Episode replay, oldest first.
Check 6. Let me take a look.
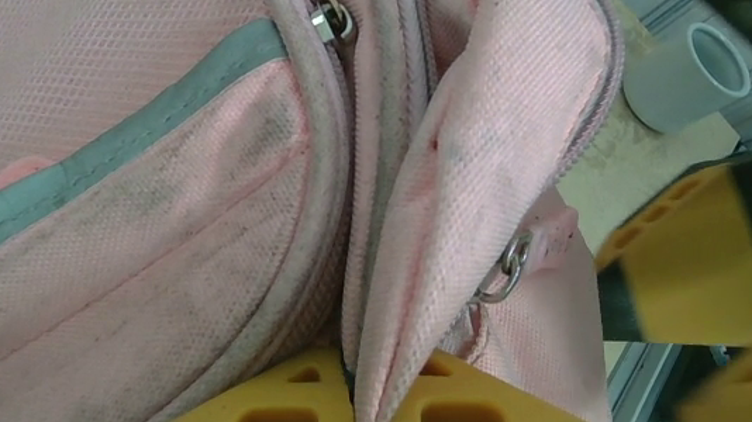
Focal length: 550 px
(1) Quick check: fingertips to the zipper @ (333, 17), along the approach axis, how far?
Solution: 2.4cm
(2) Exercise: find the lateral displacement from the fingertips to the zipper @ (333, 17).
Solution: Left by 0.6cm
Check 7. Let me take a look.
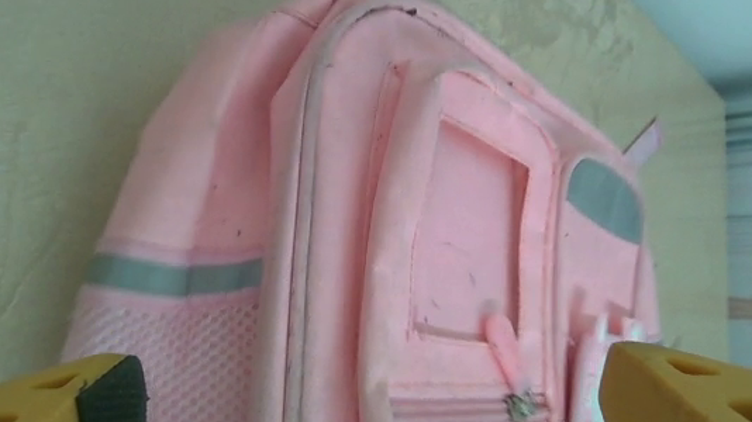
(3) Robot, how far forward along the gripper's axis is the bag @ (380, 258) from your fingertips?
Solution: 7.6cm
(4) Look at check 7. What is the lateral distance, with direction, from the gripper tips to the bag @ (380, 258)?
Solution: Right by 0.5cm
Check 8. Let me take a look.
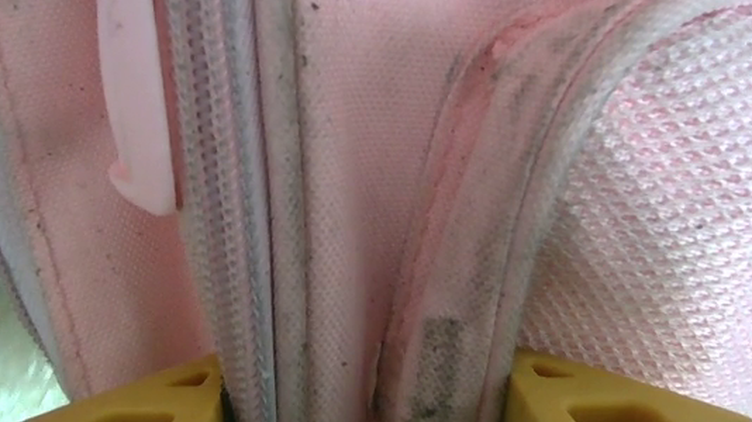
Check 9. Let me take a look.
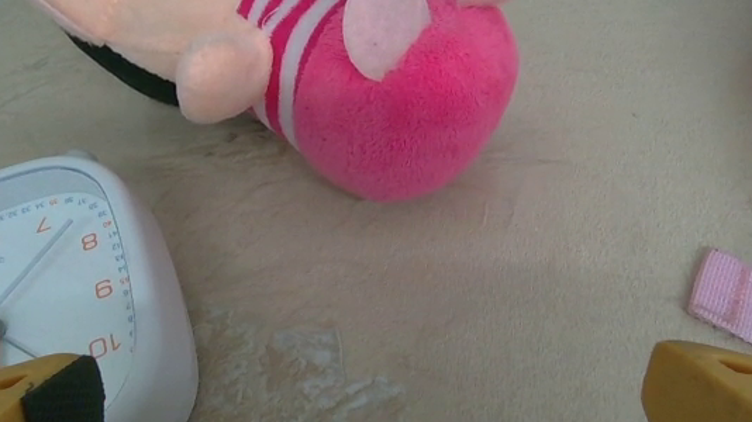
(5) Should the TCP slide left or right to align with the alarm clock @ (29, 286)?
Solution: Left
